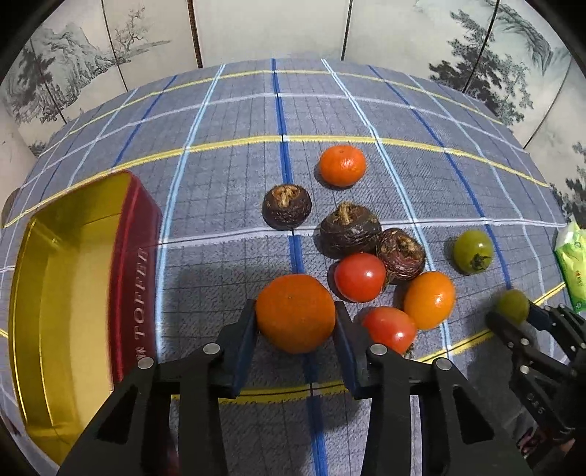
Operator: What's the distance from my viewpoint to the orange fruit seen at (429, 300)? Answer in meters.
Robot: 0.114m.
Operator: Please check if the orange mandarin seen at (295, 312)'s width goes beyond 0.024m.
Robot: Yes.
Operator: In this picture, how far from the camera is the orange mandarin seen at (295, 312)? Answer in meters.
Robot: 0.095m.
